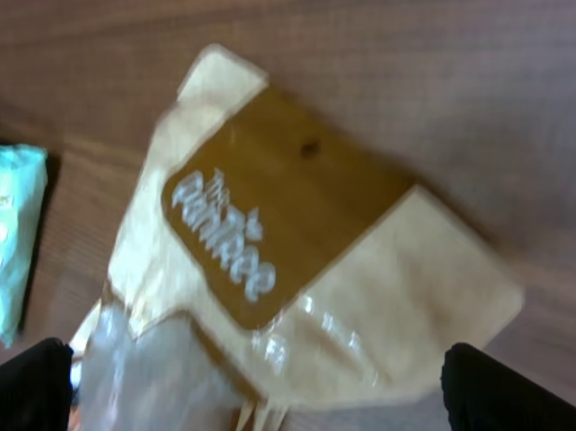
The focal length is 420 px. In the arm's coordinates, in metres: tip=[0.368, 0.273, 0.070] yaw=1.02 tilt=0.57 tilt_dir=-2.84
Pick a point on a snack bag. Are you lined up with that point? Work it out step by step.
Snack bag: pixel (288, 240)
Spot straight below the gripper: (302, 331)
Error right in the picture: about -0.007 m
Error up in the picture: about 0.024 m
Picture right, in the arm's axes = (cos(yaw), sin(yaw)) = (cos(1.02), sin(1.02)) = (0.523, 0.852)
Picture up, in the arm's axes = (-sin(yaw), cos(yaw)) = (-0.852, 0.523)
Move = error right * picture right + error up * picture up = -0.007 * (0.523, 0.852) + 0.024 * (-0.852, 0.523) = (-0.024, 0.007) m
Target = tip + move = (0.368, 0.273) + (-0.024, 0.007) = (0.344, 0.280) m
Length of the move = sqrt((-0.024)^2 + 0.007^2) = 0.025 m
Lined up (within 0.02 m)? 0.025 >= 0.02, so no
